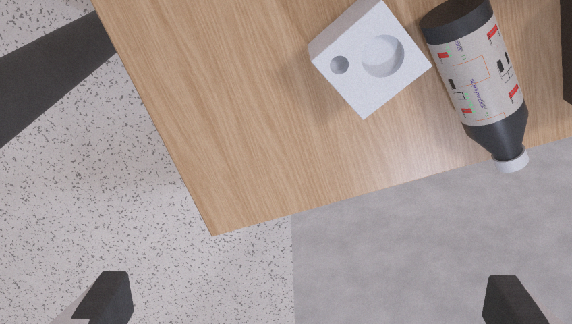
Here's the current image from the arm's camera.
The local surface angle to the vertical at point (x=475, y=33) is 82 degrees.
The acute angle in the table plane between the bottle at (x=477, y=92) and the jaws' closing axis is 61 degrees.
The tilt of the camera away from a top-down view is 29 degrees.
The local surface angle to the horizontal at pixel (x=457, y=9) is 90 degrees.
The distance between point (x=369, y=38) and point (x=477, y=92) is 4.1 inches.
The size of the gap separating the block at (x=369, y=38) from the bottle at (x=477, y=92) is 0.3 inches.
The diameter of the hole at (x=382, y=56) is 1.3 inches.
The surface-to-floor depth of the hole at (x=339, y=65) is 0.5 inches.
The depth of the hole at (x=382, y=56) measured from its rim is 0.3 inches.
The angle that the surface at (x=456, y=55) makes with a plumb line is 59 degrees.
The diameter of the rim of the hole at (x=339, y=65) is 0.6 inches.
